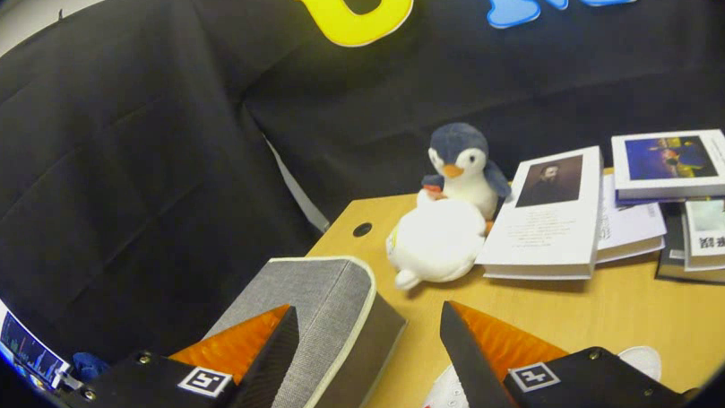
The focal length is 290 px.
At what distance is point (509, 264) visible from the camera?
0.349 m

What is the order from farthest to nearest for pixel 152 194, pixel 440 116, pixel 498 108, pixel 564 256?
1. pixel 152 194
2. pixel 440 116
3. pixel 498 108
4. pixel 564 256

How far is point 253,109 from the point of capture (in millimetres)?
1053

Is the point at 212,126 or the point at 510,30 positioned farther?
the point at 212,126

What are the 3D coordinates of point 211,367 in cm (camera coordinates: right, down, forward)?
(-5.5, 6.8, 8.0)

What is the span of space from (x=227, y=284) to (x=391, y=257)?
0.773 m

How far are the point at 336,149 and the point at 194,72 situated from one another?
2.292ft

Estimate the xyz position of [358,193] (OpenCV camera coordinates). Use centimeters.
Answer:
(-1.6, -4.4, 105.6)

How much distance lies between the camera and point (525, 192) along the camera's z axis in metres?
0.456

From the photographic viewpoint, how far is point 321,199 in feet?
3.945

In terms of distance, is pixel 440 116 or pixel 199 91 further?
pixel 199 91

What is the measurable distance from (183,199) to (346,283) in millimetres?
843

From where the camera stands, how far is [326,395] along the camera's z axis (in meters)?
0.279

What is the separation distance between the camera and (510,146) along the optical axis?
0.646m

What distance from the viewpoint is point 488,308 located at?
1.257ft

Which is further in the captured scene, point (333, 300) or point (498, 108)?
point (498, 108)

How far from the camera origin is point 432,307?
17.45 inches

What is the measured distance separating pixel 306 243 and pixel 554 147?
102.8 centimetres

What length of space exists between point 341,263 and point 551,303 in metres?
0.301

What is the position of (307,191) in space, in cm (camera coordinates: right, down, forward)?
(-22.8, -5.9, 121.0)

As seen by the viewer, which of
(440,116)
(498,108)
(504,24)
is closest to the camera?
(504,24)

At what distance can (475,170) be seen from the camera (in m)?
0.475

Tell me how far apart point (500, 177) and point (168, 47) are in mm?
1253
